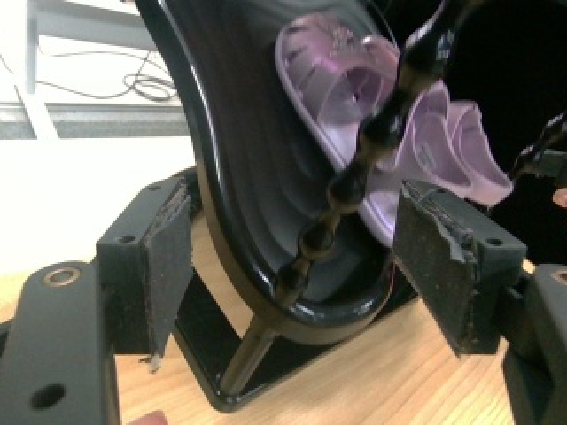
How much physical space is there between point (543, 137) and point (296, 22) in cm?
22.1

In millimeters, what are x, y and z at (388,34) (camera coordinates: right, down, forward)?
(113, -191, 415)

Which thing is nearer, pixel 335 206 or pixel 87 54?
pixel 335 206

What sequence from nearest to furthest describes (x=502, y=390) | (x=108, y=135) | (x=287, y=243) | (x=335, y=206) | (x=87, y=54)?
(x=335, y=206), (x=287, y=243), (x=502, y=390), (x=108, y=135), (x=87, y=54)

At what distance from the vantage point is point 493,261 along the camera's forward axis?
74mm

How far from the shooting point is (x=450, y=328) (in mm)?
84

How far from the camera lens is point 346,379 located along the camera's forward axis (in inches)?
11.97

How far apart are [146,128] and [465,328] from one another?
1759 millimetres

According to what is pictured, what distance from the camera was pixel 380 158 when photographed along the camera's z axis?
5.64 inches

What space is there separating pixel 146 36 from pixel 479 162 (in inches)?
68.44

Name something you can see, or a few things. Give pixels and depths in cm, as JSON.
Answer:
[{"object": "beaded black post", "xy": [355, 177], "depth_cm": 15.0}]

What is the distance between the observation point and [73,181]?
1.149 feet

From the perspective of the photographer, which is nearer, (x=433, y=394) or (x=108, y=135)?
(x=433, y=394)

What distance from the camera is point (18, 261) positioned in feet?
0.882

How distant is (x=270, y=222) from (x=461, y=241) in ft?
0.473

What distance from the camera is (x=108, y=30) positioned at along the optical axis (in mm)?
1548

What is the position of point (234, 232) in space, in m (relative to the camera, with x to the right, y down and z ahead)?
(-0.025, 0.010, 0.191)

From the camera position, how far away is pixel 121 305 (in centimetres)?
7.5
